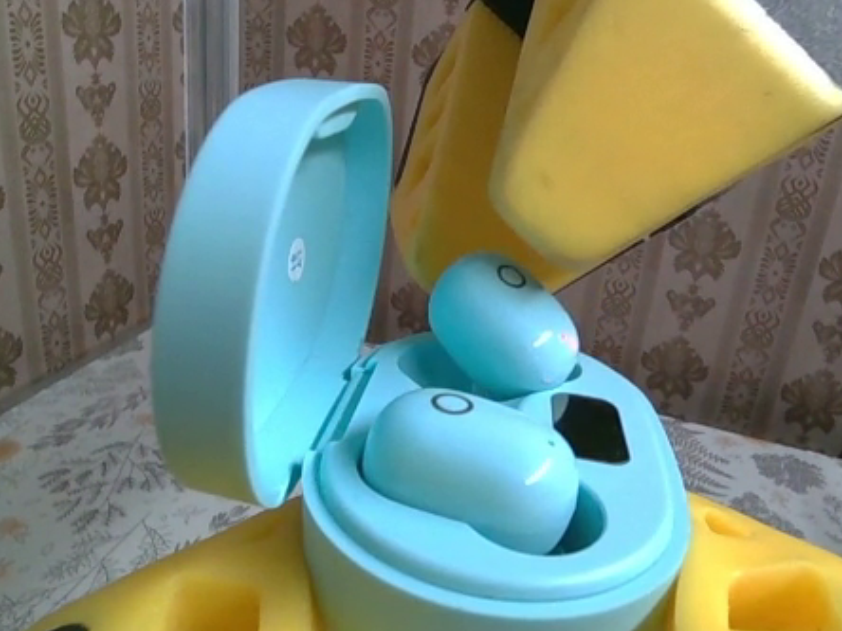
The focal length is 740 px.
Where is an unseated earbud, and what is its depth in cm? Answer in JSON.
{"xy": [505, 323], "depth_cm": 9.0}
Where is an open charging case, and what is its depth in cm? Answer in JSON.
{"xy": [433, 531], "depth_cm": 6.2}
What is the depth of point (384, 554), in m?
0.061
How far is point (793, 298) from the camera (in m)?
0.705
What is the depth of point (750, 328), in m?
0.726
